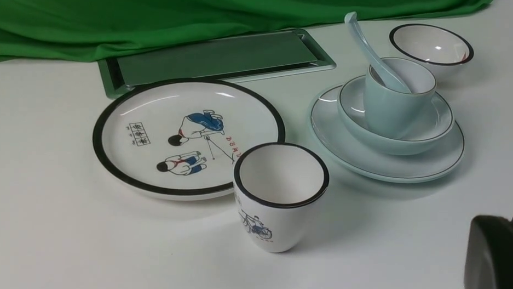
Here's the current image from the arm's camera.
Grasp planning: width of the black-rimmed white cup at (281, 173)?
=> 0.070 m
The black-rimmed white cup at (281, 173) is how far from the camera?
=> 0.431 m
